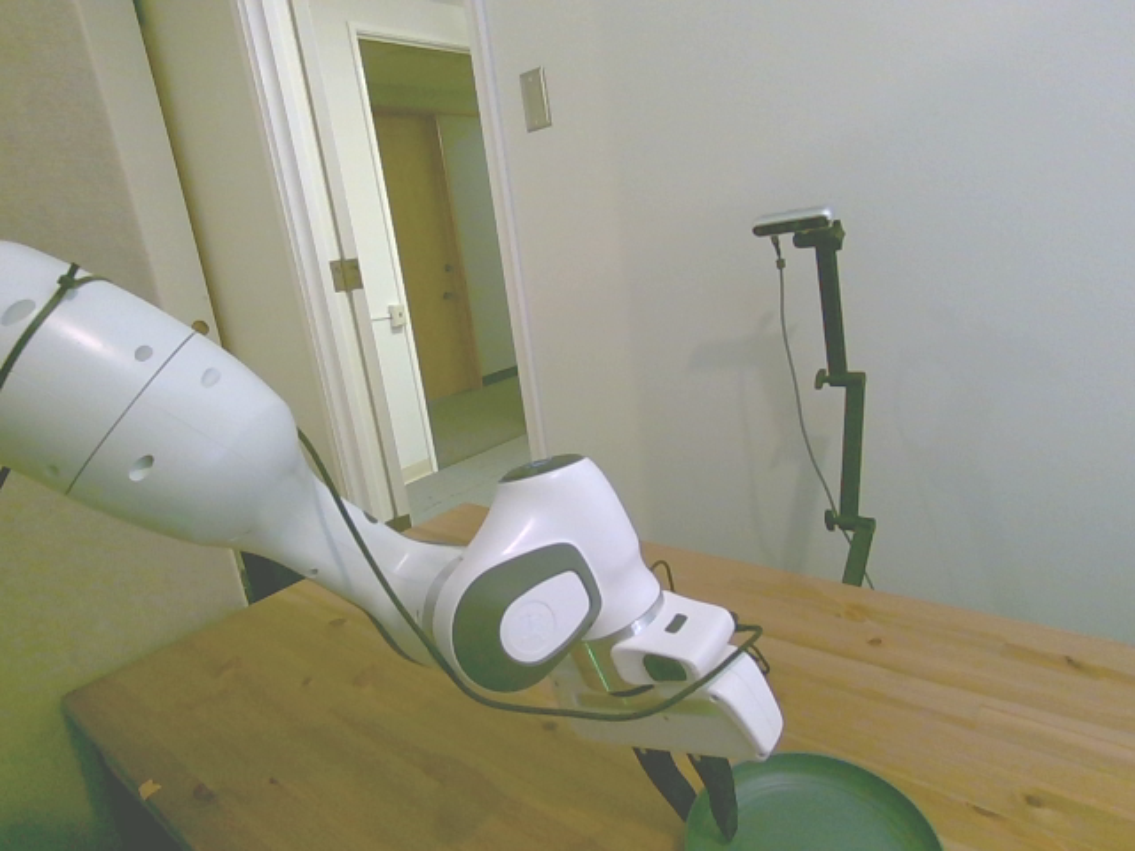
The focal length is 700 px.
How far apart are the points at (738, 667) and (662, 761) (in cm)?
14.1
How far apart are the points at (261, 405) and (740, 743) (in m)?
0.397
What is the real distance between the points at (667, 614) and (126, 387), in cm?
38.2
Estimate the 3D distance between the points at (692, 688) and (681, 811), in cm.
16.5
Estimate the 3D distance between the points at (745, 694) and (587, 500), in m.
0.174
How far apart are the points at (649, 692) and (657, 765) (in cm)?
9.5
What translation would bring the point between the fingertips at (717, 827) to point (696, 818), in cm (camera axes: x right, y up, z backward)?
-1.6, 0.1, -1.1
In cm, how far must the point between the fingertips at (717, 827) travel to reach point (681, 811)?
3.2
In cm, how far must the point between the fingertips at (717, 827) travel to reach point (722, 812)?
4.0
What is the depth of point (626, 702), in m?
0.563
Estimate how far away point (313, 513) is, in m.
0.492
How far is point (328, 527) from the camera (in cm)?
50.3
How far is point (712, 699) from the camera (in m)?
0.500
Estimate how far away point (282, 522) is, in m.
0.461
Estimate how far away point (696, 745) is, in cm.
53.0
